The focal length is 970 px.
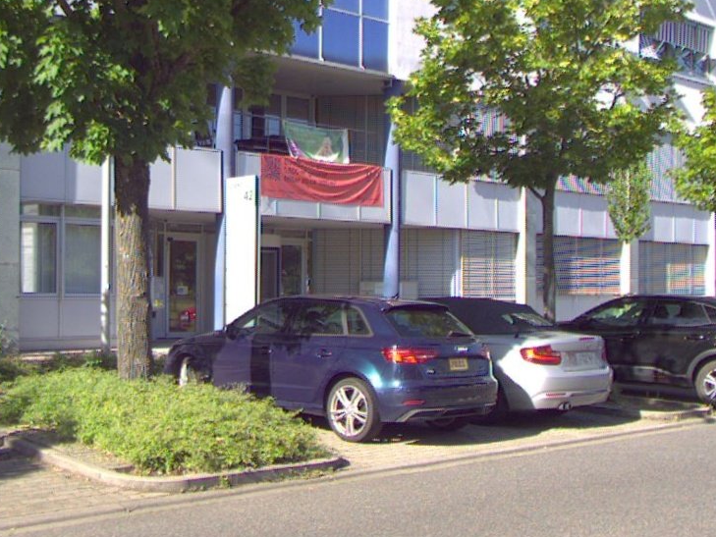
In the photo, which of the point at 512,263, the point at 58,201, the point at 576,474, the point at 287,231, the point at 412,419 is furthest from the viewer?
the point at 512,263

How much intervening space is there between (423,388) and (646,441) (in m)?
2.25

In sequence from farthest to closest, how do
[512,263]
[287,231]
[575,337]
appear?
[512,263], [287,231], [575,337]

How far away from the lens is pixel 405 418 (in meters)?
11.0

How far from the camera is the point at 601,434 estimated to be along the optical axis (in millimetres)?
10761

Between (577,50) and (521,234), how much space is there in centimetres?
1477

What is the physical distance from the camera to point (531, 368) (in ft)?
37.4

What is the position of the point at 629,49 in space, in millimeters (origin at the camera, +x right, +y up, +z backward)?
(3321, 2659, -13168)

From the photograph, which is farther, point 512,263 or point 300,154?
point 512,263

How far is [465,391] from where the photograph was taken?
10.2 metres

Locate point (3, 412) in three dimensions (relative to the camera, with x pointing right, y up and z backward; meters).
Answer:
(-3.51, -1.39, -9.16)

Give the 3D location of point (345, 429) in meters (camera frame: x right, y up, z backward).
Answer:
(-0.16, -1.58, -10.00)

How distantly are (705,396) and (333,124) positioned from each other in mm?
11873

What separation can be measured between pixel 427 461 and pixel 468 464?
344 mm

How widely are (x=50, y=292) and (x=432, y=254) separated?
11.8 meters

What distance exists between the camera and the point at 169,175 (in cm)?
2004

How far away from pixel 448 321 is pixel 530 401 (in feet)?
10.5

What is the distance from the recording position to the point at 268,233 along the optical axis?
80.5 ft

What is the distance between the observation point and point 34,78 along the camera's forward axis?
27.9 ft

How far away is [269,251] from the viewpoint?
83.3 ft

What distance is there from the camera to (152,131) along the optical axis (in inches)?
350

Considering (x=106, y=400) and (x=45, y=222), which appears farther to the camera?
(x=45, y=222)
